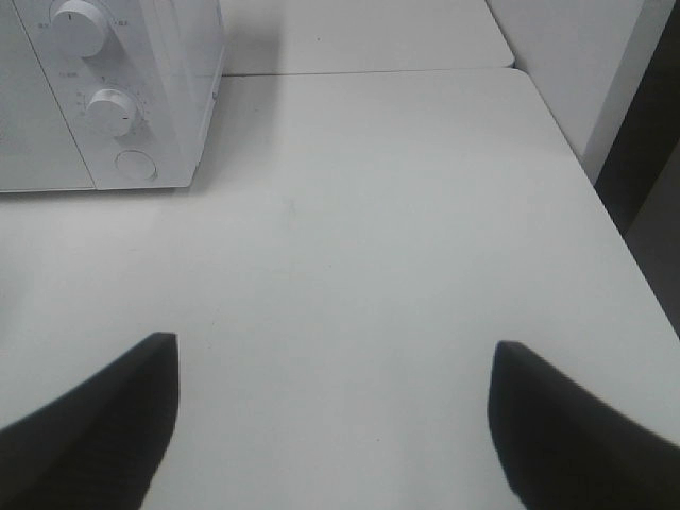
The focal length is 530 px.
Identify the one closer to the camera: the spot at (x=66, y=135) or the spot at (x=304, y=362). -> the spot at (x=304, y=362)
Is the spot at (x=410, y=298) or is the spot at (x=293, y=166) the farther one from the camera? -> the spot at (x=293, y=166)
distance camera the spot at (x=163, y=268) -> approx. 46.8 cm
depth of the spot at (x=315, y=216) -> approx. 50.9 cm
